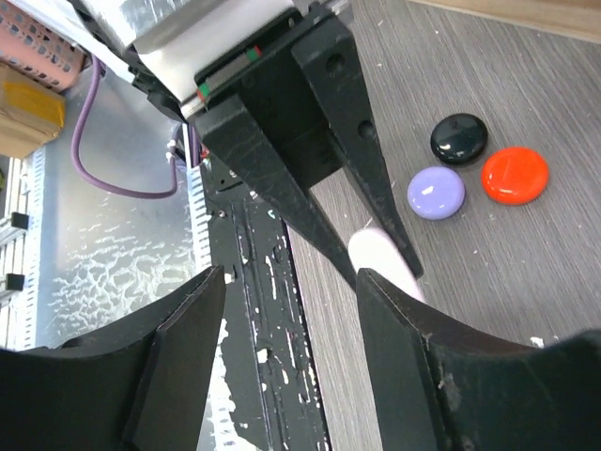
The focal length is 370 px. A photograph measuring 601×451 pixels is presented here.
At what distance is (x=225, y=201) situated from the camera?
460mm

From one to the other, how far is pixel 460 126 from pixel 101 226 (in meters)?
0.510

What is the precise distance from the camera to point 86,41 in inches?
12.78

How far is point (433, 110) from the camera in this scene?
1.205 ft

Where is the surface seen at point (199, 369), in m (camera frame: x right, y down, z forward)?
(-0.029, 0.043, 0.112)

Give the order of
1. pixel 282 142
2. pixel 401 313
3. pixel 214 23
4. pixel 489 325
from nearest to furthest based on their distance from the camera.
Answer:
pixel 401 313 → pixel 214 23 → pixel 282 142 → pixel 489 325

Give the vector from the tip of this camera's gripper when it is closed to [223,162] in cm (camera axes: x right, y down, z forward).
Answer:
(-2.7, -4.5, -0.1)

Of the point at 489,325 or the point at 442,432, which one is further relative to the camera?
the point at 489,325

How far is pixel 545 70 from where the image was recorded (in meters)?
0.327

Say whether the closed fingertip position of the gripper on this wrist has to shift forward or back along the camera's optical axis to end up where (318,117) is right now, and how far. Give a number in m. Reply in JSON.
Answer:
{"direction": "forward", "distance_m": 0.025}

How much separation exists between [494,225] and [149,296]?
0.408 meters

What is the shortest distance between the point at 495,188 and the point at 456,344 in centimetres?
27.9

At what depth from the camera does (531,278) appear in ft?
0.969

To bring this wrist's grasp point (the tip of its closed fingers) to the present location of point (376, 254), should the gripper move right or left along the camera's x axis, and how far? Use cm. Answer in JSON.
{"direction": "right", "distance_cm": 3.8}

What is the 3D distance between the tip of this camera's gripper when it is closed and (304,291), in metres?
0.239

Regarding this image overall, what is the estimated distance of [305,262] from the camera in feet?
1.285

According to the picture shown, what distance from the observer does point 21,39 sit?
0.602 m

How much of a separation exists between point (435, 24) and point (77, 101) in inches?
24.73

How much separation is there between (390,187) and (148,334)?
0.123 meters

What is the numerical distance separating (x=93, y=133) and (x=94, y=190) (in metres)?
0.115

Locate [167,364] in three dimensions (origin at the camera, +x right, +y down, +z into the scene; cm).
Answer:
(-3.0, 3.1, 8.6)

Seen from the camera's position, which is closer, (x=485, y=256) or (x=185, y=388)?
(x=185, y=388)

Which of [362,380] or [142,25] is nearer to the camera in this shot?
[142,25]

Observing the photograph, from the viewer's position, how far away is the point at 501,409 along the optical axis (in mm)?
50

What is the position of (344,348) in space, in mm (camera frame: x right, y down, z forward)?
(46, 113, 351)

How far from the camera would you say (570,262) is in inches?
11.24

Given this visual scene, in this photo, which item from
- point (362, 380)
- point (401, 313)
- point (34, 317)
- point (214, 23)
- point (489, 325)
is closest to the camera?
point (401, 313)
